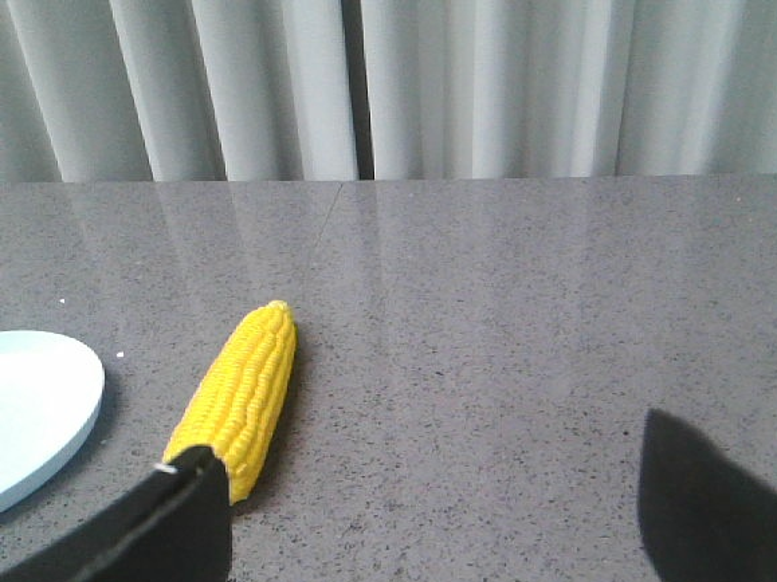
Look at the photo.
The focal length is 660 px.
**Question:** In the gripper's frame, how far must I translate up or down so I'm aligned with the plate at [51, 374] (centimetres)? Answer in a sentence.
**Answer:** The up/down offset of the plate at [51, 374] from the tool axis, in the gripper's frame, is 12.9 centimetres down.

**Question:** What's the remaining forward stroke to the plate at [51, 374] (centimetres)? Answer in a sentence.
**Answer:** The along-axis distance from the fingertips to the plate works out to 30.3 centimetres.

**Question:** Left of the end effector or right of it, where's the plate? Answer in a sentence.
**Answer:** In this image, the plate sits on the gripper's left.

